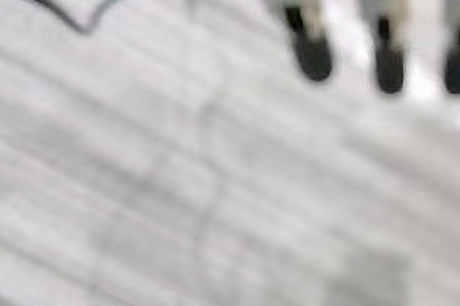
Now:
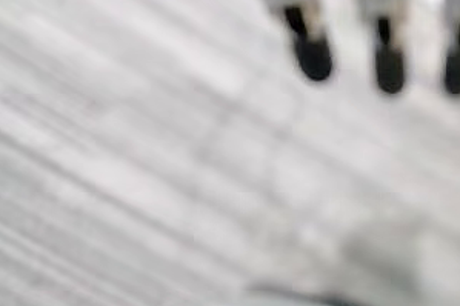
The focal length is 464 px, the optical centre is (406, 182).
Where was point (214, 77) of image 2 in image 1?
[122, 155]
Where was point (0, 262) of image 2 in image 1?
out of view
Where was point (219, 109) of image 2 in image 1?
[126, 190]
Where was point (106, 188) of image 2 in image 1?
out of view
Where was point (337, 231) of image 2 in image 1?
out of view
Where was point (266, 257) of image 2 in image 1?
out of view
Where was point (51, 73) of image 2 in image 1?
out of view
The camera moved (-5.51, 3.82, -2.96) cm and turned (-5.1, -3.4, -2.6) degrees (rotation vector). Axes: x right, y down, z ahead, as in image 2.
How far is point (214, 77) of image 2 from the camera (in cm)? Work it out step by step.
In image 1: (122, 155)
Lens distortion: small
Corrected for the turn = (122, 155) rotated by (5.1, 3.4, 2.6) degrees = (158, 103)
Parallax in x = 158 - 214 = -56 px
Pixels from centre = 158 - 406 = -248 px
Depth = (focal length * move right - pixels from centre * move ahead) / parallax = (464 * (-5.51) - (-248) * (-2.96)) / (-56) = (-2556.64 - 734.08) / (-56) = -3290.72 / (-56) = 58.8 cm
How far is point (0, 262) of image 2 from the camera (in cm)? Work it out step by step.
In image 1: out of view, so can't triangulate
Depth ≈ 48.8 cm
